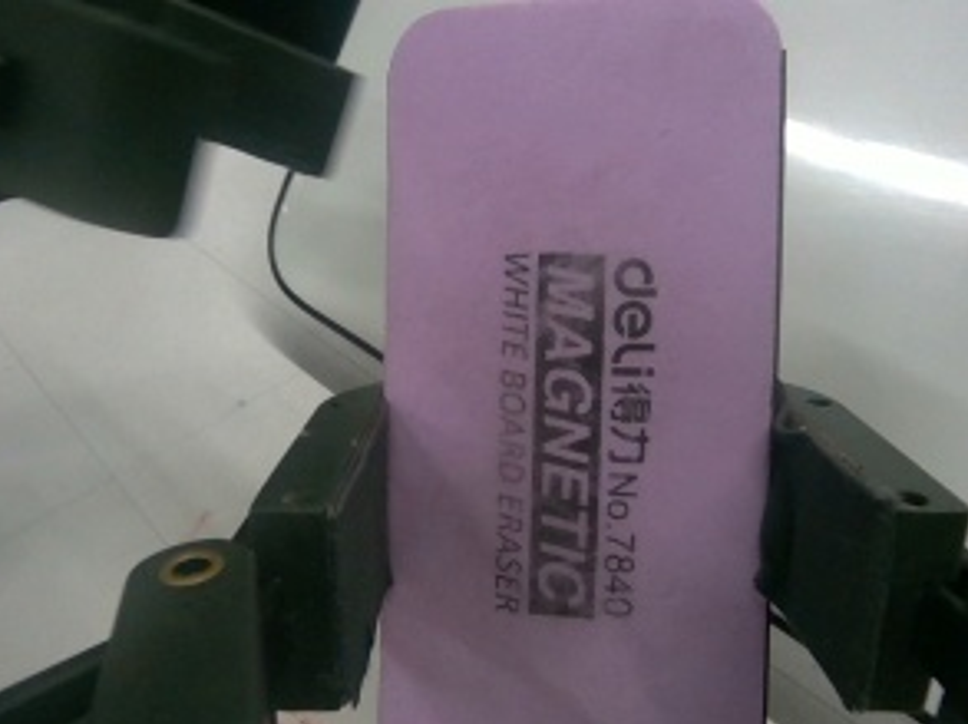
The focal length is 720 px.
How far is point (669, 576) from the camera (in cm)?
8.3
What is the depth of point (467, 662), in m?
0.088
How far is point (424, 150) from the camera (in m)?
0.082
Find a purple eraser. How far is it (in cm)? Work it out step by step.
Position in the image: (583, 120)
Edges: (389, 393), (769, 399)
Apparent size = √((769 - 389)² + (399 - 393)²) = 380 px
True size ≈ 4.3 cm
Depth = focal length · true size / apparent size = 720 · 4.3 / 380 = 8.1 cm
